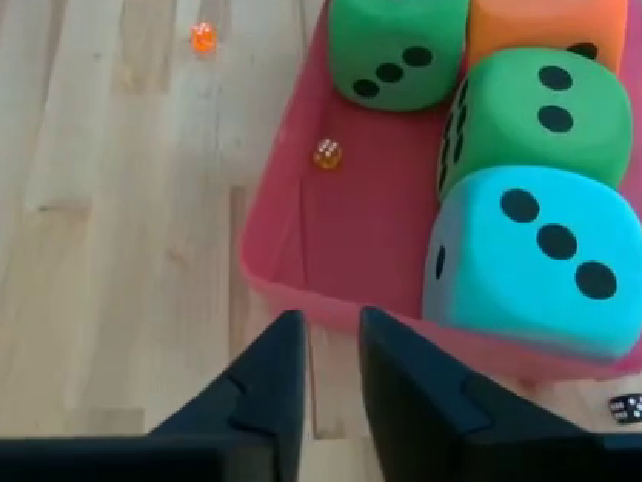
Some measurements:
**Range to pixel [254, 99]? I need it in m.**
The depth is 0.353 m.

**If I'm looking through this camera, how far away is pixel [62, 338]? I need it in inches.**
Close to 10.6 in.

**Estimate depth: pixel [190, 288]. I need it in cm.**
Pixel [190, 288] sits about 28.7 cm away.

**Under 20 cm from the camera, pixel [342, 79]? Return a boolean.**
False

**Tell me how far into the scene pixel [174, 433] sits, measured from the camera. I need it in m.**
I'd say 0.057 m.

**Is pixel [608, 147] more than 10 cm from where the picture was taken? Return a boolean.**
True

